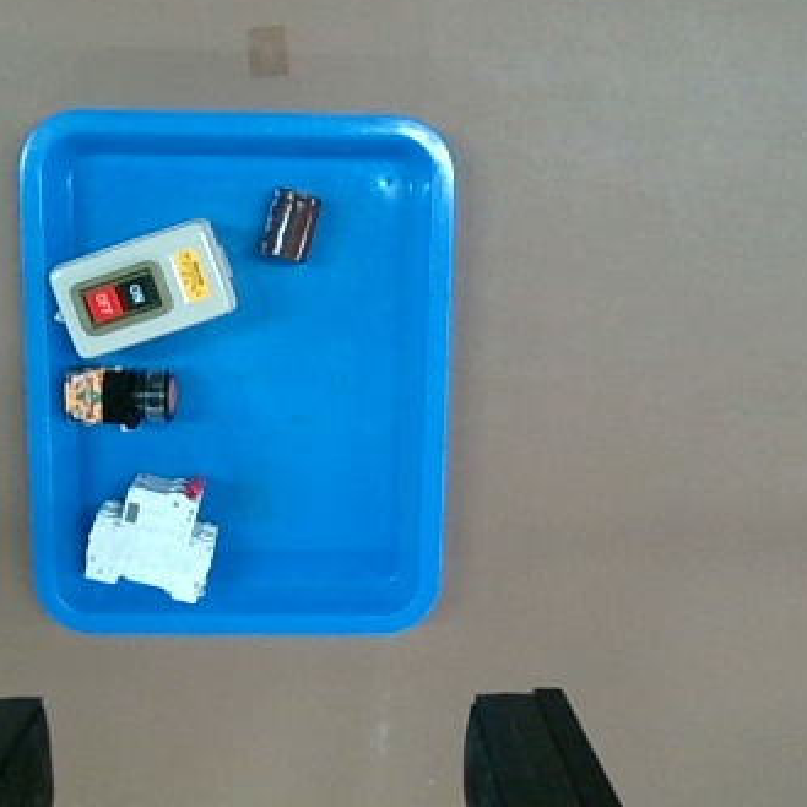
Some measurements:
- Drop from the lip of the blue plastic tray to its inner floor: 0.031 meters
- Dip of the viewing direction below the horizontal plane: 77°
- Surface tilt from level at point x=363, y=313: 0°
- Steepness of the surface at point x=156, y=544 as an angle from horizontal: 8°
